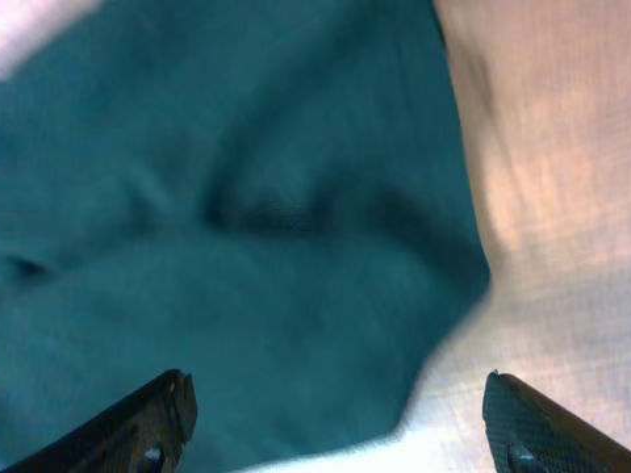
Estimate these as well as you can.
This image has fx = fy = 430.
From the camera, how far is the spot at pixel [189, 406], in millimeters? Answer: 100
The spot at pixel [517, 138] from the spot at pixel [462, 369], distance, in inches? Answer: 3.4
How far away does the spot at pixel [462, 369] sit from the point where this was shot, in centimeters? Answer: 15.5
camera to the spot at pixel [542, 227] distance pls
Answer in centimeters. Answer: 14.1
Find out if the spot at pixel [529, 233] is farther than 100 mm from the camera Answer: yes
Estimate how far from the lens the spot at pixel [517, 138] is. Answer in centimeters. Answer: 14.2
